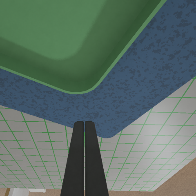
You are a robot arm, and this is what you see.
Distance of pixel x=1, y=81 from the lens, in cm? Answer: 20.3 cm
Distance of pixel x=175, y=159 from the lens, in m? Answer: 0.402 m
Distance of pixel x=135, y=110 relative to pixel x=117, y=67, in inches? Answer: 3.6 in
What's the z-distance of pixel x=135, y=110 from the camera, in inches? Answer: 10.1 in
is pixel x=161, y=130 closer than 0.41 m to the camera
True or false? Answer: true
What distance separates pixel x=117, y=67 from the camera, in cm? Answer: 19.6 cm
